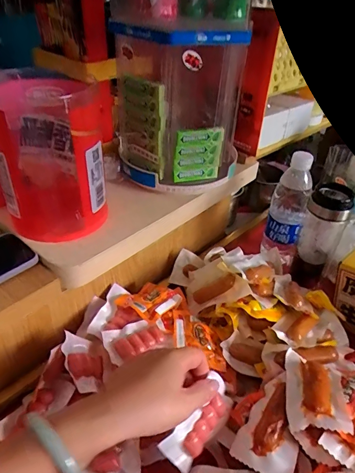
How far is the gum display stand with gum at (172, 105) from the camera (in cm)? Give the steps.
Edge pixels: (183, 27), (182, 191)
True size ≈ 26.1 cm
Apparent size = √((183 − 182)² + (191 − 27)²) = 164 px
Focal length ≈ 370 px
Distance from the camera = focal length × true size / apparent size = 370 × 26.1 / 164 = 58.9 cm
